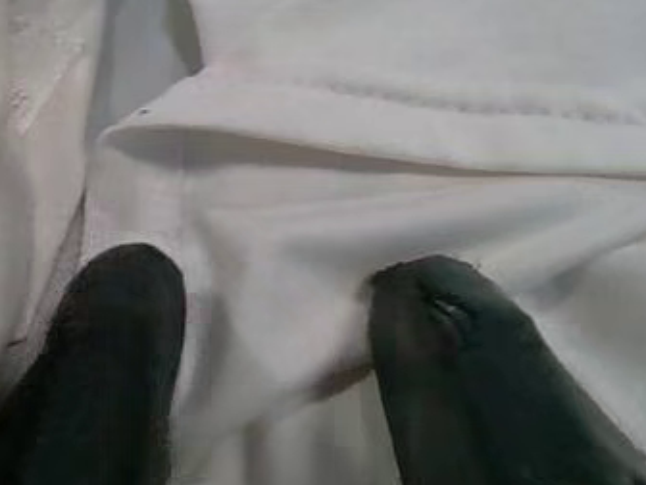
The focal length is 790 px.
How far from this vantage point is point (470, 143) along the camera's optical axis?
4.41 inches

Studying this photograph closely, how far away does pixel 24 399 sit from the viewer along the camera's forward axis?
6.6 centimetres

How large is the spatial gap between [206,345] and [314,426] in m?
0.02

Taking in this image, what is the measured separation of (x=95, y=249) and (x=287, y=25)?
0.04 meters

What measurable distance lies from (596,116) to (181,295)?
62mm

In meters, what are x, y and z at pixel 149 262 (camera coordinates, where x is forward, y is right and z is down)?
(0.092, -0.021, 0.002)

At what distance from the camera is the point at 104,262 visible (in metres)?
0.09

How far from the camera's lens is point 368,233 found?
10.6cm

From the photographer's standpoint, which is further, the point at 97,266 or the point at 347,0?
the point at 347,0

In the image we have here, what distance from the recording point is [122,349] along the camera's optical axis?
7.3 cm

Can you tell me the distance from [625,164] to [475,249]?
0.02 m

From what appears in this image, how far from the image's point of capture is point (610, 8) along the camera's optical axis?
0.12 meters

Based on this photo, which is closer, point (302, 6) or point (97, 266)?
point (97, 266)

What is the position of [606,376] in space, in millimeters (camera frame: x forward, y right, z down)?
(103, 35, 17)

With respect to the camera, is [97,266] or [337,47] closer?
[97,266]

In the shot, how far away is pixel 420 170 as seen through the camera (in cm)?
11.2

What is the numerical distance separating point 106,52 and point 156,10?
0.66 inches

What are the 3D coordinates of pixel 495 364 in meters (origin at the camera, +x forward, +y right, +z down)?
(0.074, 0.015, 0.011)

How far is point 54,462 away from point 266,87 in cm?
7.0

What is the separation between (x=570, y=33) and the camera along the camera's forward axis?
4.69 inches

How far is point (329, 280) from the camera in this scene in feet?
0.34
